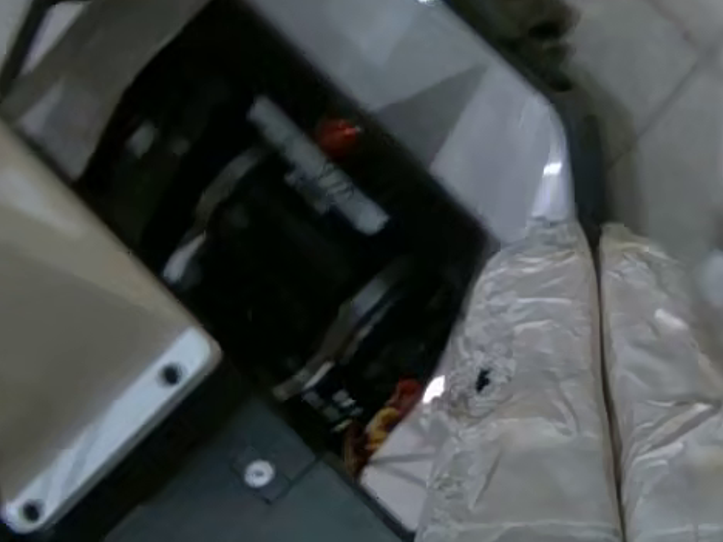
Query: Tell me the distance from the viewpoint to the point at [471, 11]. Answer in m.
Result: roughly 0.630 metres
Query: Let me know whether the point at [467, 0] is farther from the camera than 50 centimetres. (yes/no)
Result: yes
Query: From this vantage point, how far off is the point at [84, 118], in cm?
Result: roughly 84.1 centimetres
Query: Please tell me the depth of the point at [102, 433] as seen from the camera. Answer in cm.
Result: roughly 52.1 centimetres
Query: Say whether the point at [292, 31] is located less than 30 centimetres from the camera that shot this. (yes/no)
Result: no
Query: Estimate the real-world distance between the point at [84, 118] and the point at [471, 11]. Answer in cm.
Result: roughly 35.8 centimetres
